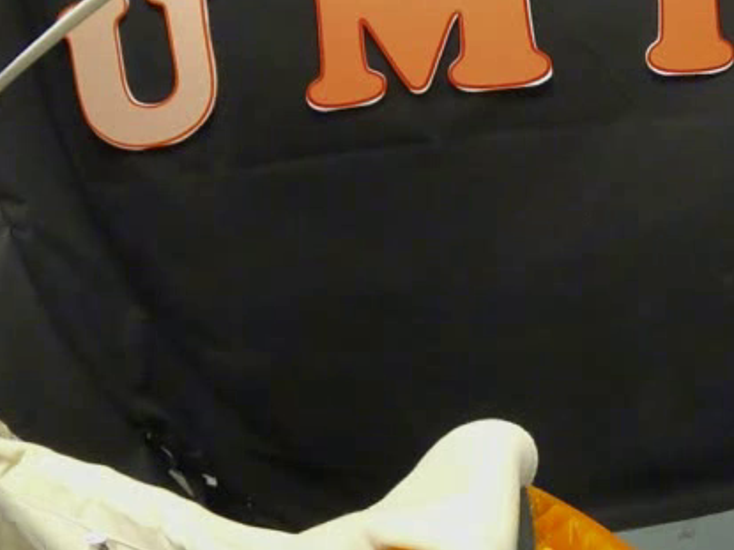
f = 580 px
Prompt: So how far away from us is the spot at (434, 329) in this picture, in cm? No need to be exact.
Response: around 93 cm

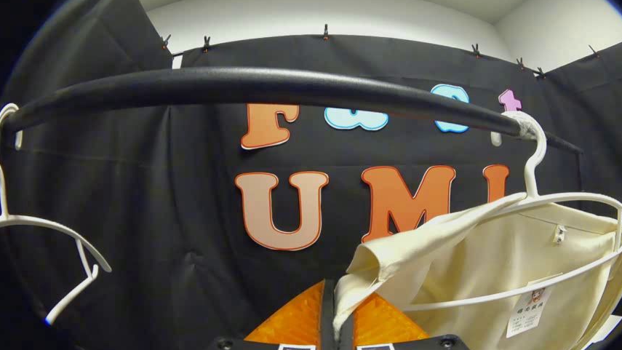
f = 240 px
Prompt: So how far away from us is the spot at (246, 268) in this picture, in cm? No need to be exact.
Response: around 81 cm

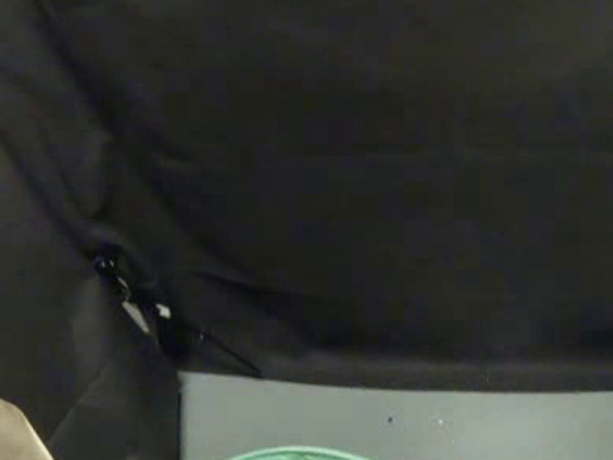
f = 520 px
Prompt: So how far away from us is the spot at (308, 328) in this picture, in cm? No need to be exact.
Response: around 99 cm

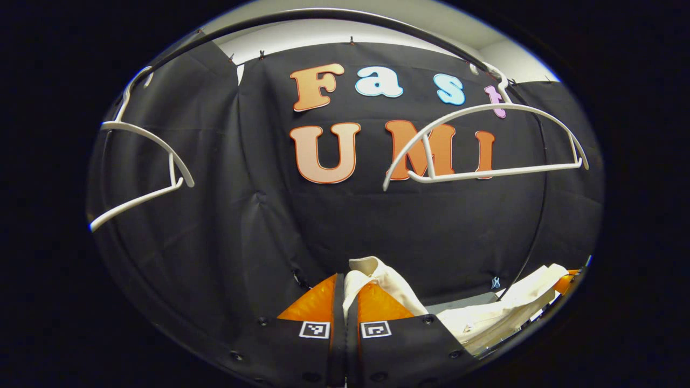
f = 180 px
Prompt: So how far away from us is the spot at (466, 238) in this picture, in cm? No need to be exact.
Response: around 75 cm

